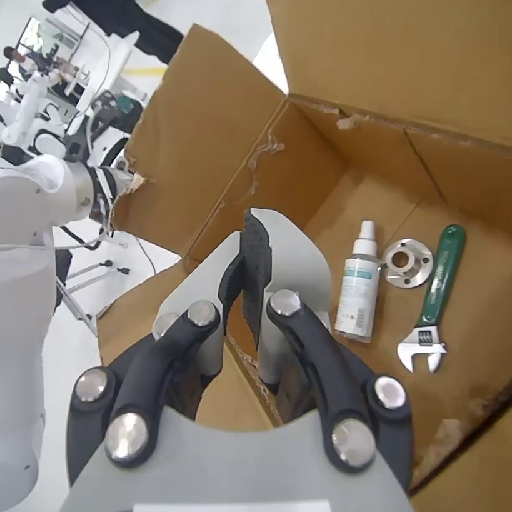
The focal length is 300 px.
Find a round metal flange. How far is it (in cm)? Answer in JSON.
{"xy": [407, 260], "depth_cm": 33.0}
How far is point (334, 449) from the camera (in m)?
0.054
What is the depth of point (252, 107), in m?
0.338
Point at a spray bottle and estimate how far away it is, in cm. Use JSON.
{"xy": [362, 267], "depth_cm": 32.8}
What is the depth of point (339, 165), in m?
0.416
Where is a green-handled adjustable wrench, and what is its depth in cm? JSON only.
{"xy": [424, 341], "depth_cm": 28.5}
